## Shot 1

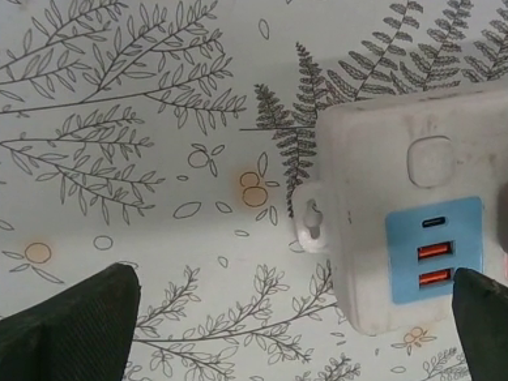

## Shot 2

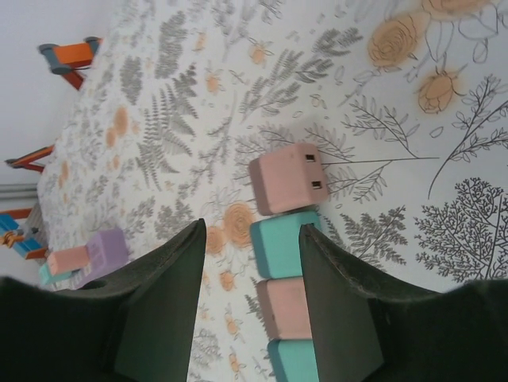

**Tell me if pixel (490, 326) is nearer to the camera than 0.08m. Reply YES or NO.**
YES

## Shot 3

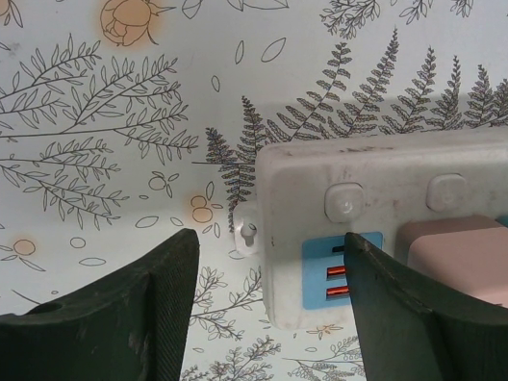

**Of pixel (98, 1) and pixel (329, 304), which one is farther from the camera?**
pixel (329, 304)

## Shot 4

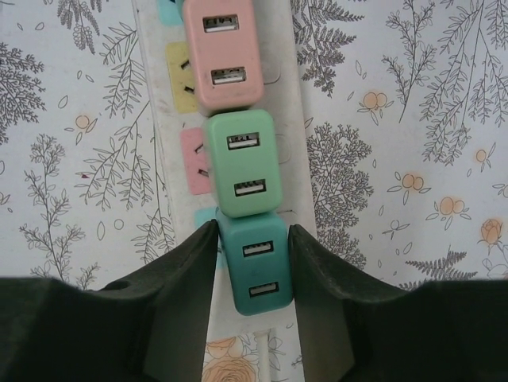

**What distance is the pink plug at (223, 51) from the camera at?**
roughly 0.125m

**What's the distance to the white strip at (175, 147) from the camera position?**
roughly 0.180m

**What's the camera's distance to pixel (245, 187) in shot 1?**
roughly 0.186m

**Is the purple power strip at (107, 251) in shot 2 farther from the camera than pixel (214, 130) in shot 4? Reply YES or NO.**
YES

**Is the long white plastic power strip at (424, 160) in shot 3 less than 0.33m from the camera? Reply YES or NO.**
YES

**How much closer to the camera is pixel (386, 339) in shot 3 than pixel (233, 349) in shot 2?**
0.198m

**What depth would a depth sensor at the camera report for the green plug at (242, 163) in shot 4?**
roughly 0.127m

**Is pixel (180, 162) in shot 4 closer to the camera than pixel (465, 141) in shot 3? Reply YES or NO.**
NO

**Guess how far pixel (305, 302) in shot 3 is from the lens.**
roughly 0.157m

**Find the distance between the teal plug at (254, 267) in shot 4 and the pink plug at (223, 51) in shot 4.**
roughly 0.089m

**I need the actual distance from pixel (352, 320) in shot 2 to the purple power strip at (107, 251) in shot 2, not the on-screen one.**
roughly 0.411m

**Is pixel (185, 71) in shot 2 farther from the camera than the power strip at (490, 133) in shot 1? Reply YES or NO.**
YES

